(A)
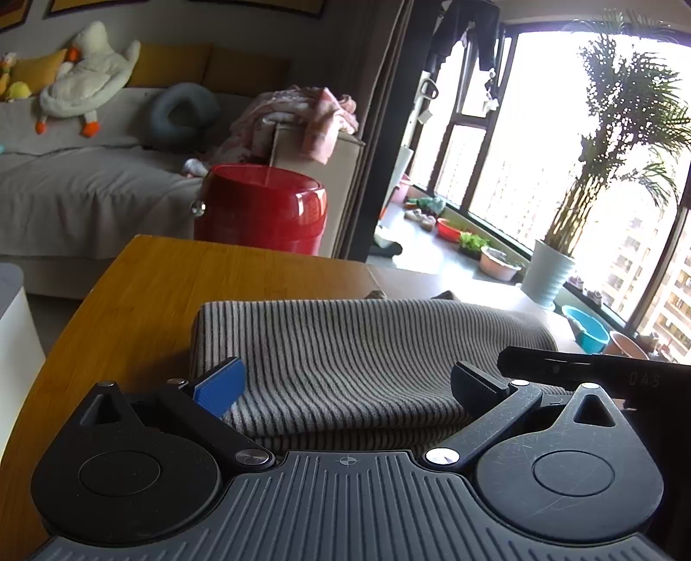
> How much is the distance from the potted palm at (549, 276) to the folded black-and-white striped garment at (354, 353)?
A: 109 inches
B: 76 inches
B
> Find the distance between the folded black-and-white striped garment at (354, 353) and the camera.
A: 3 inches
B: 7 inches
B
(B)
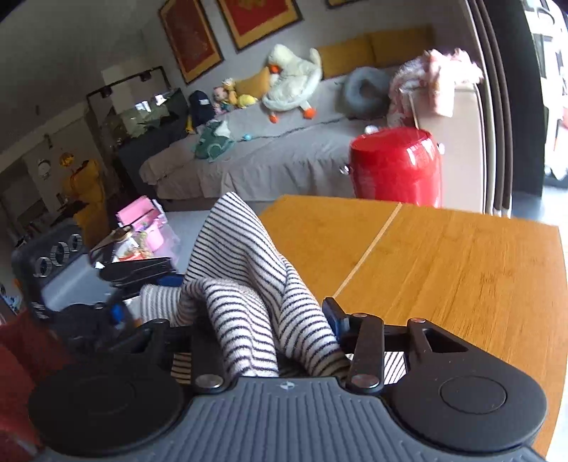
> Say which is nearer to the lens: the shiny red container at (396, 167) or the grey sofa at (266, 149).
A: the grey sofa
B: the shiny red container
B
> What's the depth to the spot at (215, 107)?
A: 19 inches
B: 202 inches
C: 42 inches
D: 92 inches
D
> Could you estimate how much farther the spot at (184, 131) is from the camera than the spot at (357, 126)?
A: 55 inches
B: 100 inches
A
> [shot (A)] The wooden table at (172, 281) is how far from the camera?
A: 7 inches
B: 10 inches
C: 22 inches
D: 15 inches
B
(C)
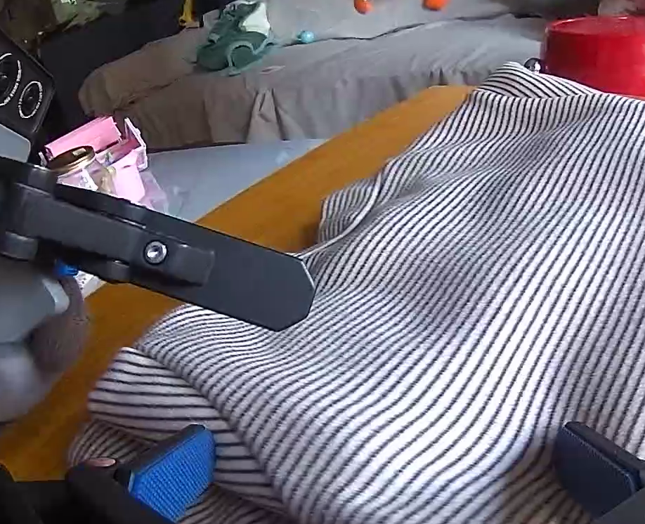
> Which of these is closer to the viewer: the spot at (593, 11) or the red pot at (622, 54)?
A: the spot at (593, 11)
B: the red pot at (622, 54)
B
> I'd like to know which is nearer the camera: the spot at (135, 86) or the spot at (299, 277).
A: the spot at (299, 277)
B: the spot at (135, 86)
A
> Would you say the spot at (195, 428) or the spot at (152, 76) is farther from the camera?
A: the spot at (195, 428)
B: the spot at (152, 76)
B
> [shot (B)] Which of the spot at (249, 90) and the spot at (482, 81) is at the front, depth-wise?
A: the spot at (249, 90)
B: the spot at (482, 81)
B
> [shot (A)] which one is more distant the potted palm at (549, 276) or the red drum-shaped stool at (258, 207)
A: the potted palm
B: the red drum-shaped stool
A
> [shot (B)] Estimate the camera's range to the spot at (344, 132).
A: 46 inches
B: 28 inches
A
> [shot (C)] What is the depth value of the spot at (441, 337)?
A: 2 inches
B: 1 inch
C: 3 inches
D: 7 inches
D
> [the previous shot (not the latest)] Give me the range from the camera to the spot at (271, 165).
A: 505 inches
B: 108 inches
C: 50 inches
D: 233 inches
C
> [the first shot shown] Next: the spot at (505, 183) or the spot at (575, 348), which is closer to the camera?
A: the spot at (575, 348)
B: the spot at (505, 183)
A
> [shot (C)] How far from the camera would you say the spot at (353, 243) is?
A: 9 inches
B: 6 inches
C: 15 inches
A
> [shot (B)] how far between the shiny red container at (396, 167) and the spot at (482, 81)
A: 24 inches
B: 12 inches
A
